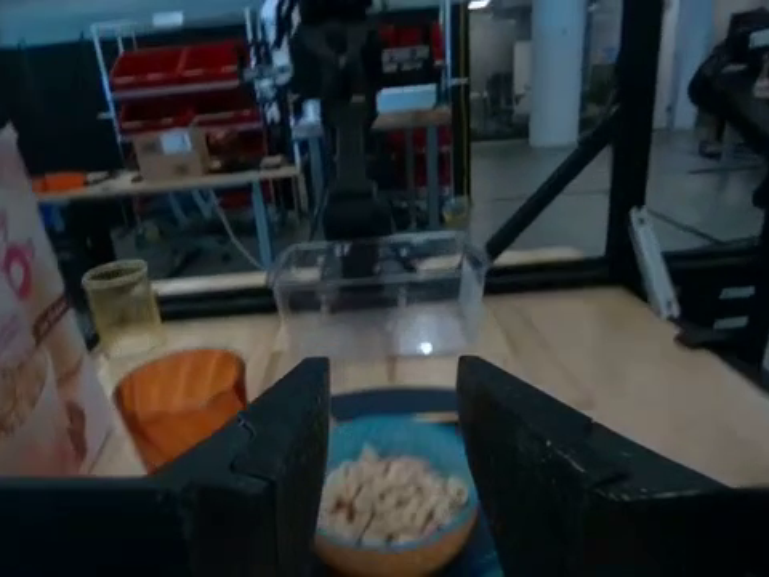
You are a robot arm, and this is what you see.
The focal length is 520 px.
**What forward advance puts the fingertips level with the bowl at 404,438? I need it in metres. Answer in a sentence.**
The fingertips would draw even with the bowl at 404,438 after a forward move of 0.225 metres.

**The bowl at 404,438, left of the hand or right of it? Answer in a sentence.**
With respect to the fingers, the bowl at 404,438 is located on the right.

